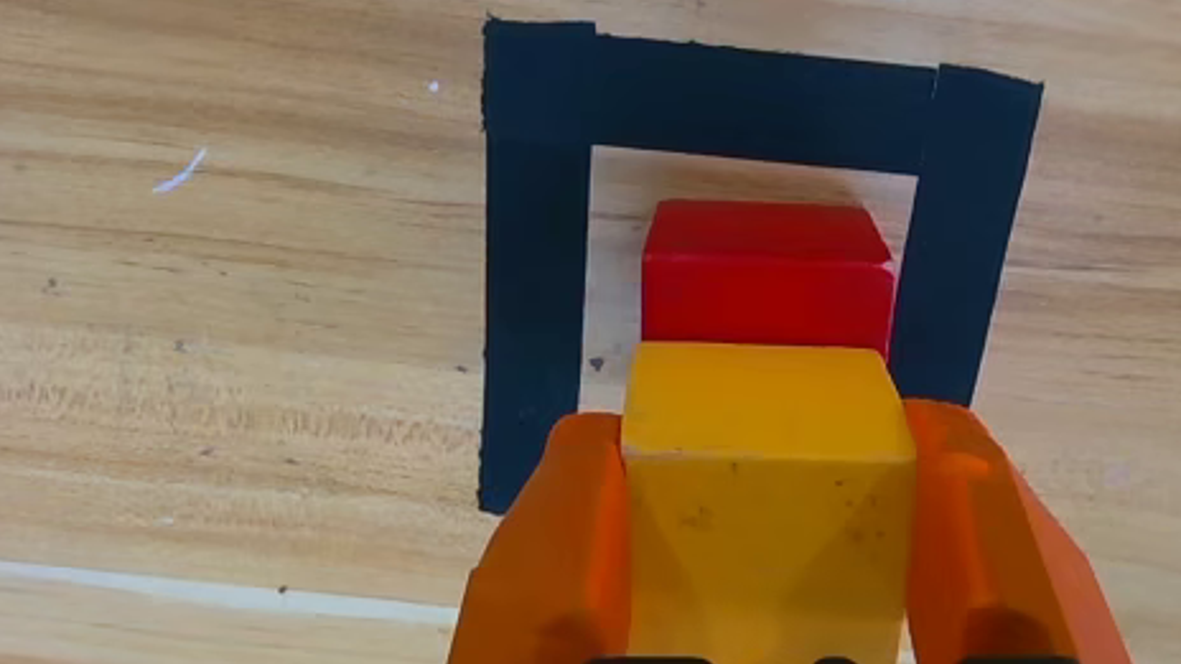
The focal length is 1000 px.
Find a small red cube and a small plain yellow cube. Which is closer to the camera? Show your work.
Small red cube: at (764, 273), depth ≈ 15.3 cm
Small plain yellow cube: at (759, 492), depth ≈ 13.1 cm
Depths: 13.1 < 15.3
Closer: small plain yellow cube
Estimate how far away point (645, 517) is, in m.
0.13
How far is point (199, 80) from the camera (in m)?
0.18
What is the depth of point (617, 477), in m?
0.13
